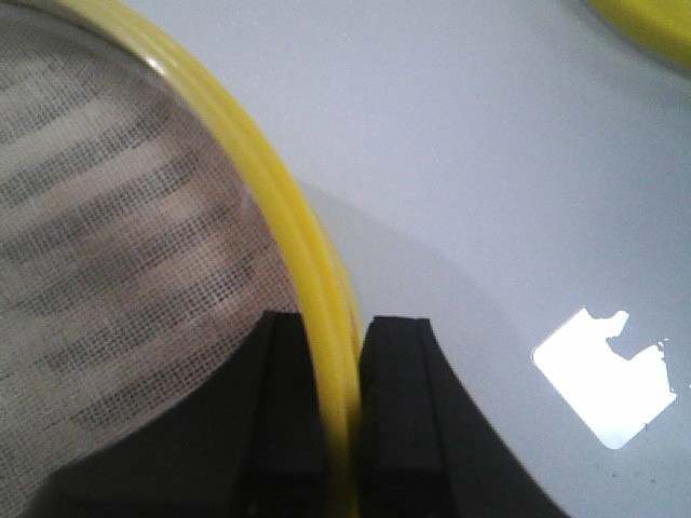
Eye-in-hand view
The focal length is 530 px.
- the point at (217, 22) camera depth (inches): 9.7
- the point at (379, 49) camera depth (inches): 9.5
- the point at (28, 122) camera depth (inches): 6.3
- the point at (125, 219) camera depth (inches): 6.3
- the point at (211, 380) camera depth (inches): 3.4
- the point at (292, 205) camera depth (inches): 3.7
